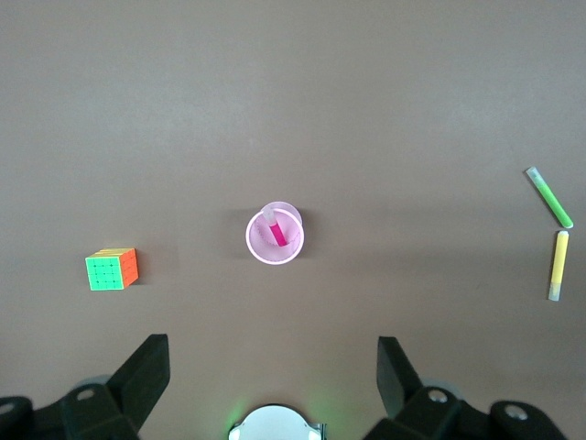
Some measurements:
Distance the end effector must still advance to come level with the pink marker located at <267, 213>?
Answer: 38.7 centimeters
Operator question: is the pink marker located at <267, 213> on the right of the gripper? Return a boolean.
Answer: False
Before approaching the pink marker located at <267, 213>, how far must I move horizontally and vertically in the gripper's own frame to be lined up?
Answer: Left: 3.3 centimeters, then up: 4.5 centimeters
